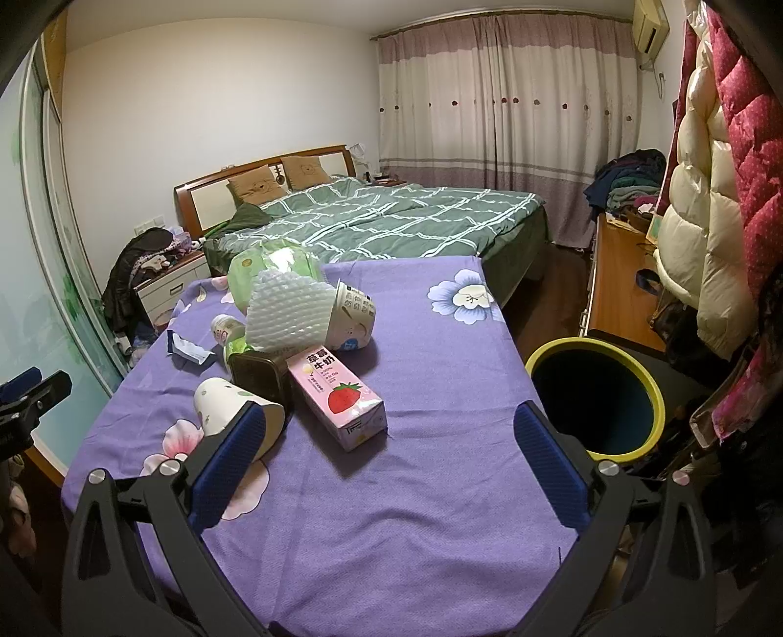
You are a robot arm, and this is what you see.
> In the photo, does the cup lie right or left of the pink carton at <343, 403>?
left
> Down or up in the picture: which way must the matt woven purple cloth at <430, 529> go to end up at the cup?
up
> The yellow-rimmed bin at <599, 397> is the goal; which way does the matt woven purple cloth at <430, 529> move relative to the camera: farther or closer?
farther
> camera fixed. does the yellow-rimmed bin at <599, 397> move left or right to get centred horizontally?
left
